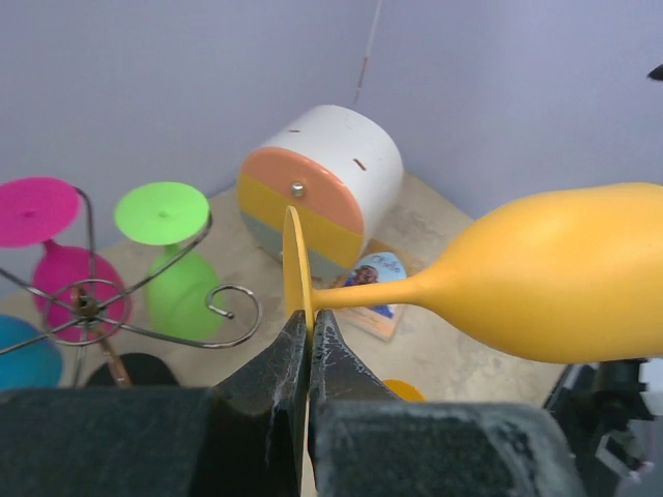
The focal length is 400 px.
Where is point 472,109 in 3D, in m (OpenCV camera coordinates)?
(0.286, -0.300, 0.841)

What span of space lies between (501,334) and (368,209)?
0.44m

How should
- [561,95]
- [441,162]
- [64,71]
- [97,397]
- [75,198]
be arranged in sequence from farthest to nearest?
[441,162], [561,95], [64,71], [75,198], [97,397]

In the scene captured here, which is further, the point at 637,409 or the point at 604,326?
the point at 637,409

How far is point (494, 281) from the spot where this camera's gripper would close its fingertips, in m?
0.07

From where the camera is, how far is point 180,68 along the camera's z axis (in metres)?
0.62

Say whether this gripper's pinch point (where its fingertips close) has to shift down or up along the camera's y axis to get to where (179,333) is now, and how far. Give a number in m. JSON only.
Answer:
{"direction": "down", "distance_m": 0.065}

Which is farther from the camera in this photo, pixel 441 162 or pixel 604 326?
pixel 441 162

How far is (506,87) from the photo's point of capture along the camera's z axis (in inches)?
30.51

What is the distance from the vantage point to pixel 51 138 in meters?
0.54

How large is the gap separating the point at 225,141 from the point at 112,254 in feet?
0.96

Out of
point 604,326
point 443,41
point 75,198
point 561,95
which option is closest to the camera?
point 604,326

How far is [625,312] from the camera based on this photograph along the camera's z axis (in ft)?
0.50

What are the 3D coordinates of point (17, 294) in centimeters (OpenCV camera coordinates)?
(-49.7, 6.6, 61.9)

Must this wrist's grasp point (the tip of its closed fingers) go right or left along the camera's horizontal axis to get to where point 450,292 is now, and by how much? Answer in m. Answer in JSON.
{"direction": "right", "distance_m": 0.055}

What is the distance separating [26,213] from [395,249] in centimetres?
62.2

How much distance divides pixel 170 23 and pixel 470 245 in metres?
0.58

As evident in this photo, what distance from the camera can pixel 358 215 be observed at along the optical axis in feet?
1.88

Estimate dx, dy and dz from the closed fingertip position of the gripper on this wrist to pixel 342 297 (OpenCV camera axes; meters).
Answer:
(0.010, -0.006, 0.018)

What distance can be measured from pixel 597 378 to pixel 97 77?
825 millimetres

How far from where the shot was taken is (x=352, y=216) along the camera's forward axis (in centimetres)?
57.6

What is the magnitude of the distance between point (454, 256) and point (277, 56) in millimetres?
704

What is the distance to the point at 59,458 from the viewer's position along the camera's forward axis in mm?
30

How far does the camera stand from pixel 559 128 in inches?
29.28

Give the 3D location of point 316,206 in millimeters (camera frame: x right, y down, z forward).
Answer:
(-30, -67, 595)

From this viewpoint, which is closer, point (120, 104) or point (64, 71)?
point (64, 71)

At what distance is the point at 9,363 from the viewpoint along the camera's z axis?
1.079 ft
